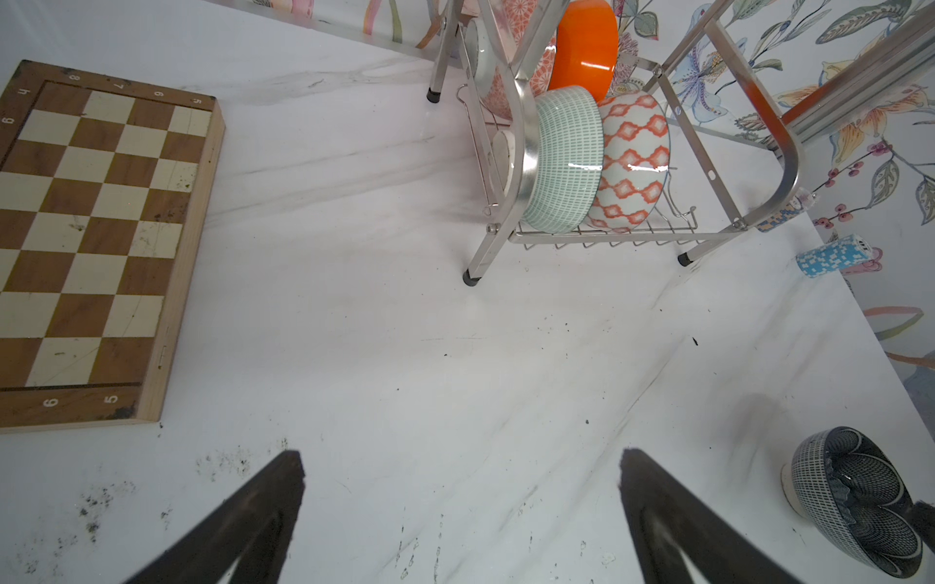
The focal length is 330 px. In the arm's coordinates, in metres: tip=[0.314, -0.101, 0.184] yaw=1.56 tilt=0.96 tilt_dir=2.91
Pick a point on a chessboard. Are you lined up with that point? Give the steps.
Chessboard: at (108, 144)
Where the gripper would land if lowered vertically: (391, 461)
Error right in the image ≈ -0.224 m
Error up in the image ≈ 0.192 m
Image right, in the arm's axes = (cos(yaw), sin(yaw)) = (cos(1.56), sin(1.56)) = (0.011, 1.000)
Image up, in the arm's axes = (-sin(yaw), cos(yaw)) = (-1.000, 0.011)
Move = error right × image right + error up × image up = -0.224 × (0.011, 1.000) + 0.192 × (-1.000, 0.011) = (-0.194, -0.222) m
New position = tip + move = (0.314, -0.101) + (-0.194, -0.222) = (0.120, -0.323) m
Length of the move = √((-0.194)² + (-0.222)²) = 0.295 m
Lined up (within 0.02 m)? 0.295 ≥ 0.02, so no
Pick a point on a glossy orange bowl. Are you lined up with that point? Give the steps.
Glossy orange bowl: at (586, 45)
Where the gripper would land if lowered vertically: (391, 461)
Error right in the image ≈ 0.126 m
Error up in the image ≈ 0.312 m
Image right, in the arm's axes = (cos(yaw), sin(yaw)) = (cos(1.56), sin(1.56)) = (0.011, 1.000)
Image up, in the arm's axes = (-sin(yaw), cos(yaw)) = (-1.000, 0.011)
Move = error right × image right + error up × image up = 0.126 × (0.011, 1.000) + 0.312 × (-1.000, 0.011) = (-0.311, 0.129) m
New position = tip + move = (0.314, -0.101) + (-0.311, 0.129) = (0.003, 0.028) m
Length of the move = √((-0.311)² + 0.129²) = 0.337 m
Lined up (within 0.02 m)? 0.337 ≥ 0.02, so no
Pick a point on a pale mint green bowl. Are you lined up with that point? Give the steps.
Pale mint green bowl: at (570, 116)
Where the gripper would land if lowered vertically: (391, 461)
Error right in the image ≈ 0.089 m
Error up in the image ≈ 0.206 m
Image right, in the arm's axes = (cos(yaw), sin(yaw)) = (cos(1.56), sin(1.56)) = (0.011, 1.000)
Image up, in the arm's axes = (-sin(yaw), cos(yaw)) = (-1.000, 0.011)
Move = error right × image right + error up × image up = 0.089 × (0.011, 1.000) + 0.206 × (-1.000, 0.011) = (-0.205, 0.091) m
New position = tip + move = (0.314, -0.101) + (-0.205, 0.091) = (0.109, -0.010) m
Length of the move = √((-0.205)² + 0.091²) = 0.224 m
Lined up (within 0.02 m)? 0.224 ≥ 0.02, so no
